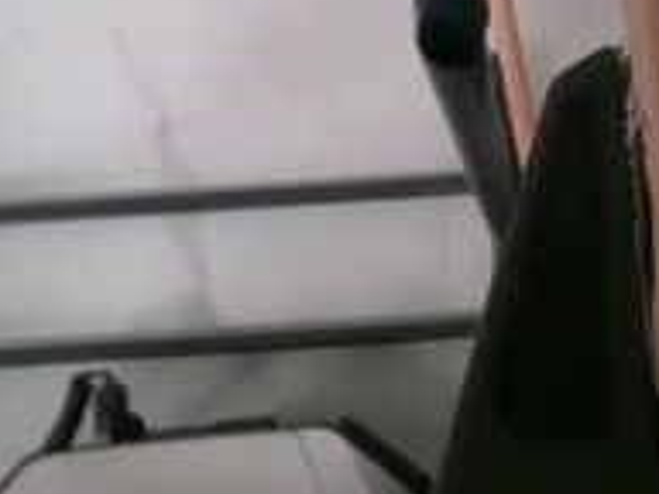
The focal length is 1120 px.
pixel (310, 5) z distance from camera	46 inches
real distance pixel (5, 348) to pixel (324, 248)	13 inches
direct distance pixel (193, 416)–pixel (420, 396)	9 inches
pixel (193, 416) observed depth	45 inches
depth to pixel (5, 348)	47 inches
